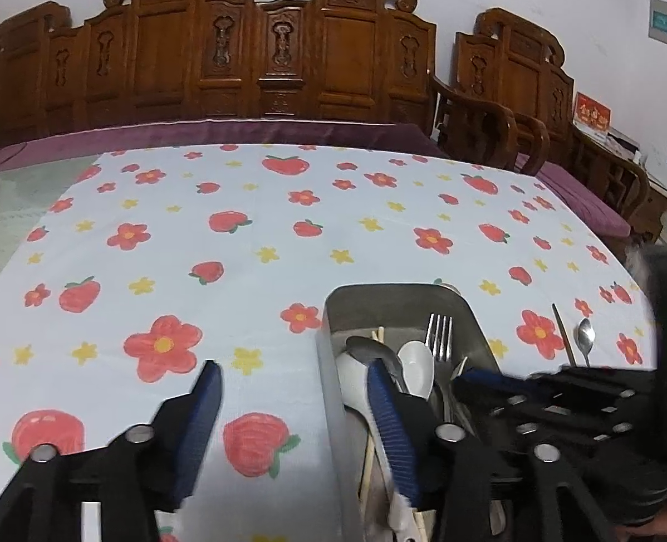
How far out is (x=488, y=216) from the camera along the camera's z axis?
20.51 inches

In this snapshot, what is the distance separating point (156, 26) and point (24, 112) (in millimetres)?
714

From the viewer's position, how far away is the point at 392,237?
16.86 inches

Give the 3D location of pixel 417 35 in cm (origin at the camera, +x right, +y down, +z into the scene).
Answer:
(35.7, -92.0, 108.6)

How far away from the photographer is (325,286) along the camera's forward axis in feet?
1.122

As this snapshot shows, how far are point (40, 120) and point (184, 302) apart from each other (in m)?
1.433

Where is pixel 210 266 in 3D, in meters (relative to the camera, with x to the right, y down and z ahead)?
(-0.128, -0.005, 0.341)

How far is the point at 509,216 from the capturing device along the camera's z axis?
540 millimetres

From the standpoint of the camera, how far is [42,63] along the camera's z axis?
83.4 centimetres

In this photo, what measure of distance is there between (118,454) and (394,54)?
55.22 inches

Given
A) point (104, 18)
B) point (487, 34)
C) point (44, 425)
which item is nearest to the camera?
point (44, 425)

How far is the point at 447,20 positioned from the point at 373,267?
1.325 m

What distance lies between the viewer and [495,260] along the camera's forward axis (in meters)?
0.426

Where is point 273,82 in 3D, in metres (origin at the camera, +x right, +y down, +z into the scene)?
(-0.202, -0.691, 1.105)

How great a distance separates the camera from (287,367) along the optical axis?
264 millimetres

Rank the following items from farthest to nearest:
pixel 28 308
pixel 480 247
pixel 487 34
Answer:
1. pixel 487 34
2. pixel 480 247
3. pixel 28 308

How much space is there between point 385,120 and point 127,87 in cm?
101.1

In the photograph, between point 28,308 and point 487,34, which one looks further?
point 487,34

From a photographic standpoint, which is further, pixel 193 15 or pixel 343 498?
pixel 193 15

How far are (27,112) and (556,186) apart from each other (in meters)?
2.152

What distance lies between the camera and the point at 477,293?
1.212ft

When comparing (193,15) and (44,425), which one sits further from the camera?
(193,15)

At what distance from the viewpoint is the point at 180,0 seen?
881 millimetres
